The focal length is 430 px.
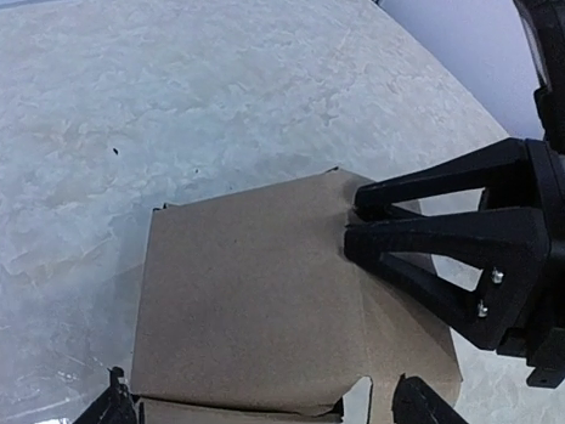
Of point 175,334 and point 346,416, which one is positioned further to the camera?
point 346,416

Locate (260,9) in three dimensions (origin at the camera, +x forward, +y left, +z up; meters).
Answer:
(0.527, 0.027, 0.269)

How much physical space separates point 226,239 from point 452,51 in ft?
2.128

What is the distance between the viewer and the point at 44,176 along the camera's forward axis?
0.278m

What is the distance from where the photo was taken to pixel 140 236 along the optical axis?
0.282 metres

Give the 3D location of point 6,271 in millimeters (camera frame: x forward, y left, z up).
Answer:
(230, 173, -40)

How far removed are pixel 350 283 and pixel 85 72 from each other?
31.6 cm

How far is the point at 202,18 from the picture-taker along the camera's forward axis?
464 millimetres

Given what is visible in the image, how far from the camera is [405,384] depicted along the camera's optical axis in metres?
0.092

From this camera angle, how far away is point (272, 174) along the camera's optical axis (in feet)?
1.175

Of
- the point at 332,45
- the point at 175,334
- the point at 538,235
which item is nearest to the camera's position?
the point at 538,235

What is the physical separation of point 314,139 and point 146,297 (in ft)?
0.828

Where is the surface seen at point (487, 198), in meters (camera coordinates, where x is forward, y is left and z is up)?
(0.173, -0.090, 0.005)

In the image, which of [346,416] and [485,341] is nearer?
[485,341]

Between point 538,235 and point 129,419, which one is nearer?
point 129,419

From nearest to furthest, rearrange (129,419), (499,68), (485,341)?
(129,419), (485,341), (499,68)

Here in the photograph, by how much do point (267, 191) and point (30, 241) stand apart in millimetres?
164

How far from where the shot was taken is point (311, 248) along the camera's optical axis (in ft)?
0.610

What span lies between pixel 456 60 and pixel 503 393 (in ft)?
1.869

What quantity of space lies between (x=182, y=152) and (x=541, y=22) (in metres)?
0.287

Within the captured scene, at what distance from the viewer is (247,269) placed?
0.624 feet

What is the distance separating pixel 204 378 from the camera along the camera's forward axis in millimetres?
166

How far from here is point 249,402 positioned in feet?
0.530
